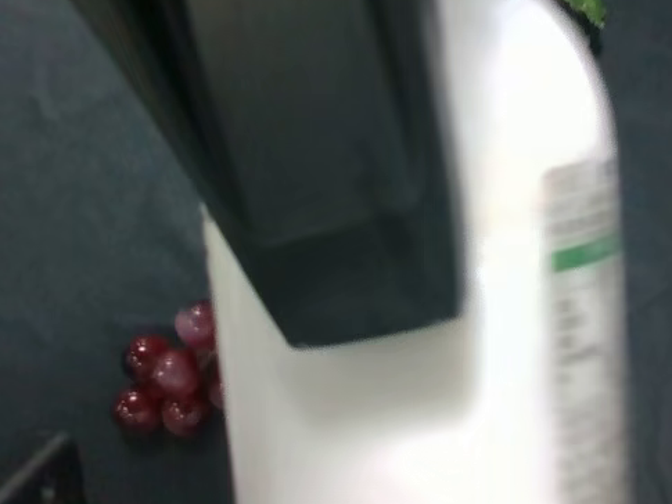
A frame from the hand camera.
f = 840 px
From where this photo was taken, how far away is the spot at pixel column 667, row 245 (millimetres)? 348mm
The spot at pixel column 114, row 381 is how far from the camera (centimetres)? 33.9cm
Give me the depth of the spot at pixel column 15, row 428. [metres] 0.331m
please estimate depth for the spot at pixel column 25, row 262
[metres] 0.358m
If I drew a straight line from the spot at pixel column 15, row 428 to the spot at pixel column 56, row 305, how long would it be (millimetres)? 50mm
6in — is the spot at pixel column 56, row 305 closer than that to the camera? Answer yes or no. no
